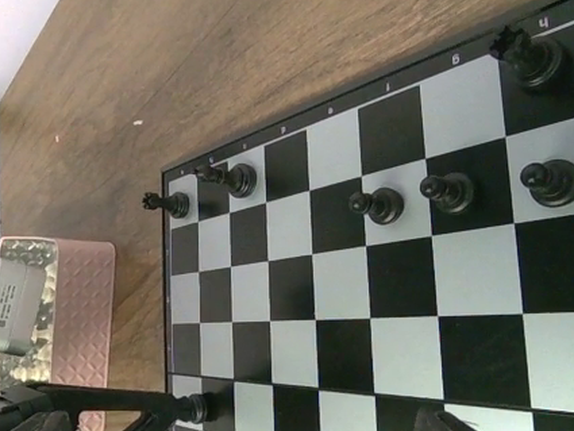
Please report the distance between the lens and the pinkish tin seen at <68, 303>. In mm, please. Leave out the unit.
407
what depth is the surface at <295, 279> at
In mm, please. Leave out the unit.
265
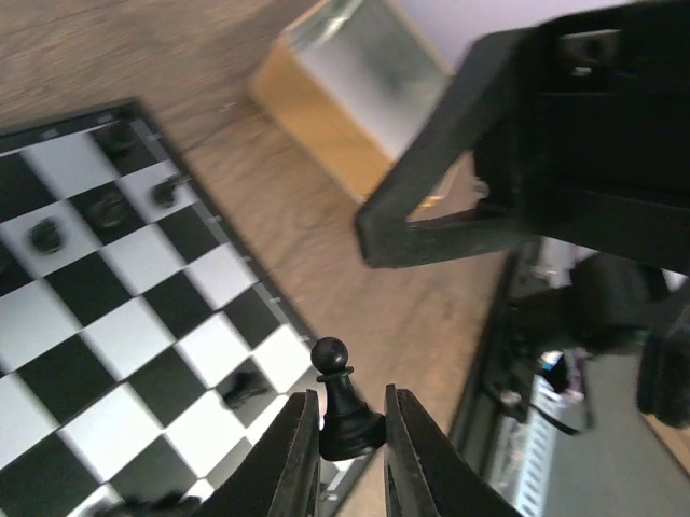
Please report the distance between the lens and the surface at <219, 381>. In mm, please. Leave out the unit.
238
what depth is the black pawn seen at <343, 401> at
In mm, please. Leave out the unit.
94
